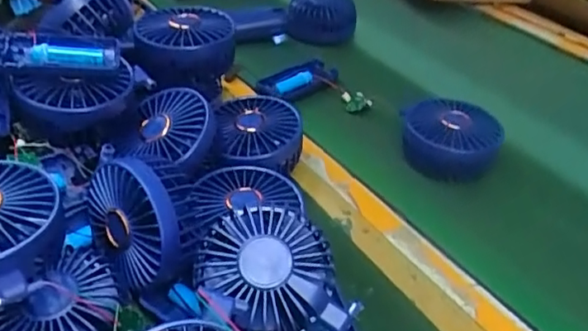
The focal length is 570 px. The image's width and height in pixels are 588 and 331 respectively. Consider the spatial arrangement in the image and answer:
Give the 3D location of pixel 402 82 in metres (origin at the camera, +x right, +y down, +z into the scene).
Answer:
(0.154, -0.118, 0.812)

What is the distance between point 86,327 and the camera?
335 mm

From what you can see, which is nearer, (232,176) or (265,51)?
(232,176)

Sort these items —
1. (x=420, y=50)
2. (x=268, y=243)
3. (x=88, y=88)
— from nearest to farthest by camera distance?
(x=268, y=243) → (x=88, y=88) → (x=420, y=50)

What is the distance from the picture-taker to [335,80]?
63.2cm

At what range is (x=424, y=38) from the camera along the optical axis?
0.807 m

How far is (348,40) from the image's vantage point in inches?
29.64

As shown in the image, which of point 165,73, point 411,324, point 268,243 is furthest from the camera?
point 165,73

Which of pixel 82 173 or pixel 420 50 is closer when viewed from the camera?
pixel 82 173

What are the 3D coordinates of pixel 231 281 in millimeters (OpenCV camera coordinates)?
(-36, 67, 329)

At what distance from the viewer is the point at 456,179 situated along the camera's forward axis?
0.510 m

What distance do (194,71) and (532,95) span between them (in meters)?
0.483

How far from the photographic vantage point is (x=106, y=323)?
1.111ft

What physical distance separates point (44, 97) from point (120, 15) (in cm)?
13.4

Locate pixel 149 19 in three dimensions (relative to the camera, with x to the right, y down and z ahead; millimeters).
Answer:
(-128, -130, 510)

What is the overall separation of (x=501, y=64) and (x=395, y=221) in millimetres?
411

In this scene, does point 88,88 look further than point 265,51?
No

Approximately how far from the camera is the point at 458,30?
0.804 metres

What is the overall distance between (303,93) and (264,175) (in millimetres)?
206

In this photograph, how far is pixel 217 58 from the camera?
493 mm

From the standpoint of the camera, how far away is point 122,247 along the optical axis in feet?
1.231

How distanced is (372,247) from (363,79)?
0.406m

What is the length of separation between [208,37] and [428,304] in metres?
0.281
